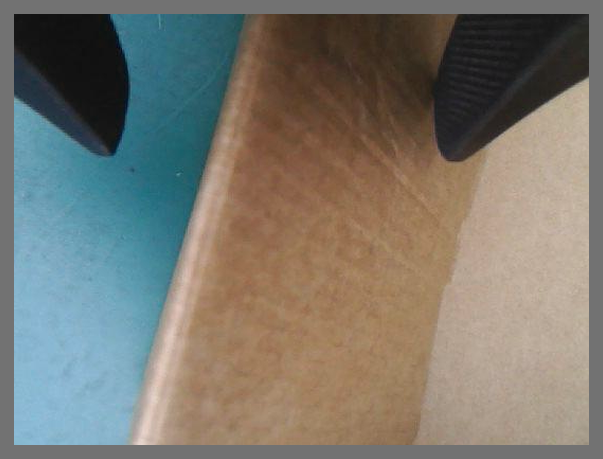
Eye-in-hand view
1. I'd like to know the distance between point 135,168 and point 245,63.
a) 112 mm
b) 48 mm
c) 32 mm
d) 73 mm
a
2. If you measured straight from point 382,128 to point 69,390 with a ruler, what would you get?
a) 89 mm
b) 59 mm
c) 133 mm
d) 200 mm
c
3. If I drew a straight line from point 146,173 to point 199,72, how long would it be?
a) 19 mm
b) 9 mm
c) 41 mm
c
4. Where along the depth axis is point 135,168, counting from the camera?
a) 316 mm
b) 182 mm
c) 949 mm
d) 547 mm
b
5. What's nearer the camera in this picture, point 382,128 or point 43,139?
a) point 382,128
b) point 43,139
a
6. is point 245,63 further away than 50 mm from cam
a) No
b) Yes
b
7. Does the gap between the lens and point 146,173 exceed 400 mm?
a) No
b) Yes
a
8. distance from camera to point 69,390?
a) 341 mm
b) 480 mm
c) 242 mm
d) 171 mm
d
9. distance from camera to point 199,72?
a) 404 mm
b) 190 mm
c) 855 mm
b
